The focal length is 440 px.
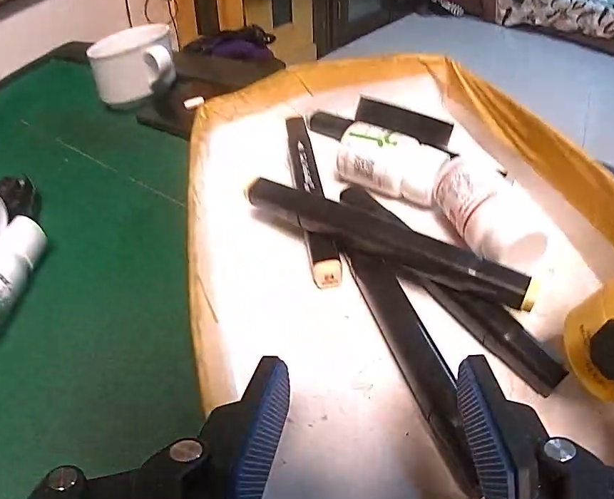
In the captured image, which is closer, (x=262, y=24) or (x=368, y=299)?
(x=368, y=299)

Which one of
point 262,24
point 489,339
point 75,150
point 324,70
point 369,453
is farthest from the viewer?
point 262,24

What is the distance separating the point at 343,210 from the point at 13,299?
20.0 centimetres

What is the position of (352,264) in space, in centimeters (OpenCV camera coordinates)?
(2.1, 0.7, 19.9)

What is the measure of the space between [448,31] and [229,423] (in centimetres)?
353.9

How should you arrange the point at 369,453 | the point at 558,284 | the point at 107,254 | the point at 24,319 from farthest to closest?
the point at 107,254 → the point at 24,319 → the point at 558,284 → the point at 369,453

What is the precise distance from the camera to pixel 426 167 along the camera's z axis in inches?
8.66

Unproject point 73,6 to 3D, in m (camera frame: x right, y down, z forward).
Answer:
(-0.807, -0.790, 1.153)

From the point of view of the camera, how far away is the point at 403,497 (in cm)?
13.2

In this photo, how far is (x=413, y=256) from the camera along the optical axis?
0.180 metres

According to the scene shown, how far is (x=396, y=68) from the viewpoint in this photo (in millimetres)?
294

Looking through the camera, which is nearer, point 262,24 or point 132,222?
point 132,222

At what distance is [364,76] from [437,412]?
23.5 centimetres

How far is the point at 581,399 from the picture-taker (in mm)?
144

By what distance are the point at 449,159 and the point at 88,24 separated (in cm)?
150.2

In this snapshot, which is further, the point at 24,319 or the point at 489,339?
the point at 24,319

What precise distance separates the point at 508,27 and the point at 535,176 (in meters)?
3.777

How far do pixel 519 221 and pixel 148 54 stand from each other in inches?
13.17

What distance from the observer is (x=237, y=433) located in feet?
0.274

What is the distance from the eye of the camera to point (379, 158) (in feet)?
0.753

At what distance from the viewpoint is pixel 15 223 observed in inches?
9.12

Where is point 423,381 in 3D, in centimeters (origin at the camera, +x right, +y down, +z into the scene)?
(4.3, 4.9, 15.5)

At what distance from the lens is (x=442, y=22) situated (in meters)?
3.169
